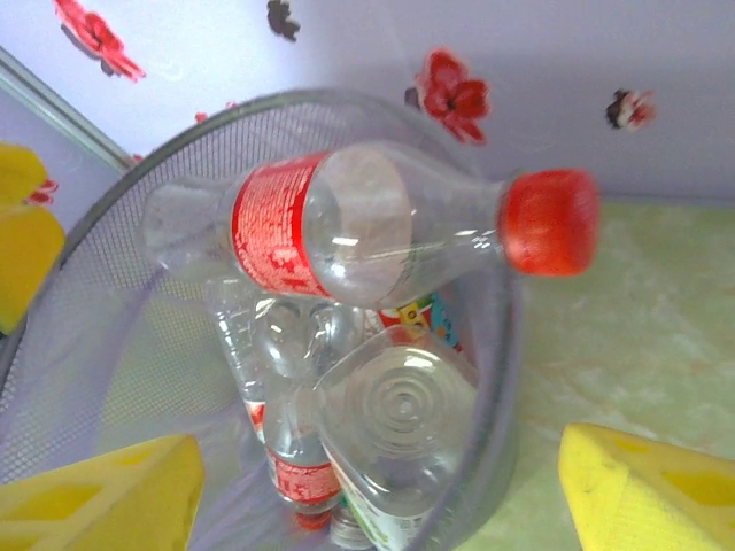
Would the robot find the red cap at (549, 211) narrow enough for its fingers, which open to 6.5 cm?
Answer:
Yes.
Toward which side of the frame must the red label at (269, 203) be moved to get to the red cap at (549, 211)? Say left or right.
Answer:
Right.
